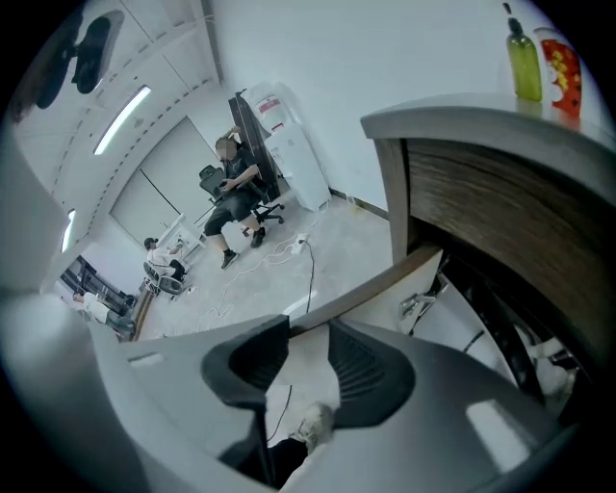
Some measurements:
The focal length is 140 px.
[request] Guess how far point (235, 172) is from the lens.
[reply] 130 cm.
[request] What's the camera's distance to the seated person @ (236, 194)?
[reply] 131 cm.
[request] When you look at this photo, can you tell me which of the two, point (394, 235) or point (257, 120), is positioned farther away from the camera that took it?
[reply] Point (257, 120).
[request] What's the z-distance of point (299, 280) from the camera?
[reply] 101 cm.
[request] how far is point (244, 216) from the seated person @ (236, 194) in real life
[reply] 25 cm.
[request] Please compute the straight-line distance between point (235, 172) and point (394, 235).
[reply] 162 cm.
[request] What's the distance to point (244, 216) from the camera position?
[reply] 134 cm.
